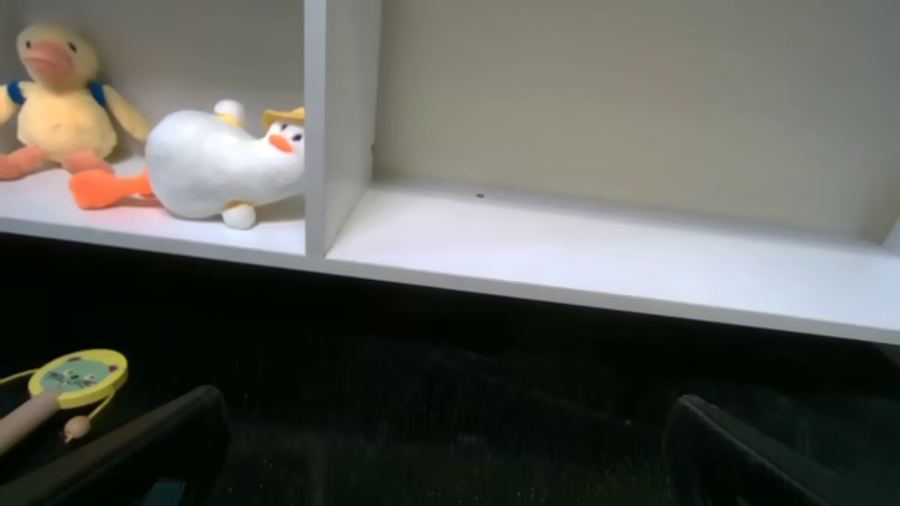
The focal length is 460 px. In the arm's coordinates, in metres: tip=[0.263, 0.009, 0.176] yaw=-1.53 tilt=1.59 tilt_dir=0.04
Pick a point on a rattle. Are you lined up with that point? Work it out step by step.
Rattle: pixel (79, 380)
Going straight down, the gripper lands: below the image
Error right in the image ≈ -0.236 m
Error up in the image ≈ 0.157 m
Image right, in the arm's axes = (cos(yaw), sin(yaw)) = (cos(-1.53), sin(-1.53)) = (0.041, -0.999)
Image up, in the arm's axes = (-sin(yaw), cos(yaw)) = (0.999, 0.041)
Move = error right × image right + error up × image up = -0.236 × (0.041, -0.999) + 0.157 × (0.999, 0.041) = (0.147, 0.242) m
Target = tip + move = (0.263, 0.009) + (0.147, 0.242) = (0.410, 0.251) m
Length of the move = √(0.147² + 0.242²) = 0.283 m
Lined up (within 0.02 m)? 0.283 ≥ 0.02, so no
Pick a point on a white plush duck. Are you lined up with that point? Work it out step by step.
White plush duck: pixel (220, 173)
Going straight down, the gripper lands: below the image
Error right in the image ≈ -0.160 m
Error up in the image ≈ 0.235 m
Image right, in the arm's axes = (cos(yaw), sin(yaw)) = (cos(-1.53), sin(-1.53)) = (0.041, -0.999)
Image up, in the arm's axes = (-sin(yaw), cos(yaw)) = (0.999, 0.041)
Move = error right × image right + error up × image up = -0.160 × (0.041, -0.999) + 0.235 × (0.999, 0.041) = (0.228, 0.169) m
Target = tip + move = (0.263, 0.009) + (0.228, 0.169) = (0.491, 0.178) m
Length of the move = √(0.228² + 0.169²) = 0.284 m
Lined up (within 0.02 m)? 0.284 ≥ 0.02, so no
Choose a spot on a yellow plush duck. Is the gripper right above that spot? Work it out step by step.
Yellow plush duck: pixel (66, 132)
Going straight down, the gripper lands: below the image
Error right in the image ≈ -0.315 m
Error up in the image ≈ 0.300 m
Image right, in the arm's axes = (cos(yaw), sin(yaw)) = (cos(-1.53), sin(-1.53)) = (0.041, -0.999)
Image up, in the arm's axes = (-sin(yaw), cos(yaw)) = (0.999, 0.041)
Move = error right × image right + error up × image up = -0.315 × (0.041, -0.999) + 0.300 × (0.999, 0.041) = (0.287, 0.327) m
Target = tip + move = (0.263, 0.009) + (0.287, 0.327) = (0.550, 0.336) m
Length of the move = √(0.287² + 0.327²) = 0.435 m
Lined up (within 0.02 m)? 0.435 ≥ 0.02, so no
